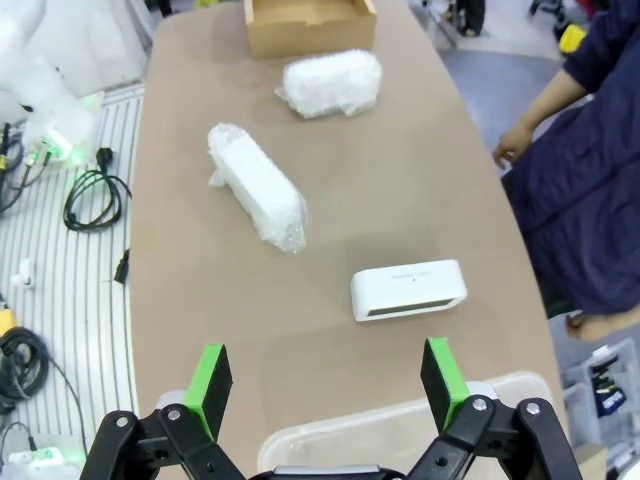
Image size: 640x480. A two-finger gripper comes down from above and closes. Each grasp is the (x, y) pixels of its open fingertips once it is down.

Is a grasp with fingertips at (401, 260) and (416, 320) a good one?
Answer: Yes

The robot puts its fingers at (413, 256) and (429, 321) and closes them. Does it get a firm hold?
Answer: Yes

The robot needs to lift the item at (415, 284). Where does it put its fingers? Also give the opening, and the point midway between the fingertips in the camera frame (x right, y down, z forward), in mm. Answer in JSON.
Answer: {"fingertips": [[398, 257], [410, 325]], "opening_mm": 88, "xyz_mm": [104, 53, 442]}

